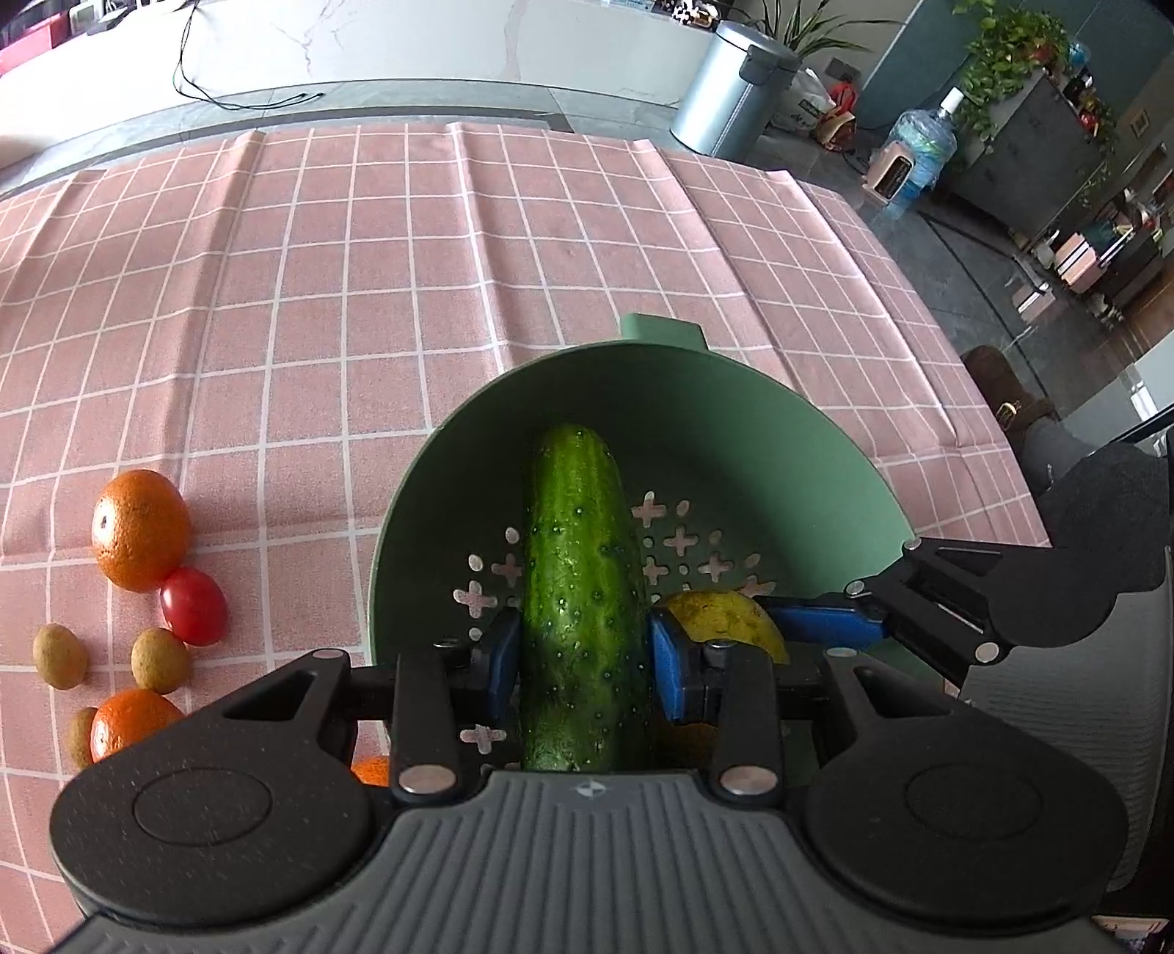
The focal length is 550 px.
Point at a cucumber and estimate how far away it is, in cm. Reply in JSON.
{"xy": [585, 710], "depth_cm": 12.2}
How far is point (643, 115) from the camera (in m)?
1.338
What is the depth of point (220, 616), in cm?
16.3
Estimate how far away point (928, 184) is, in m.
1.695
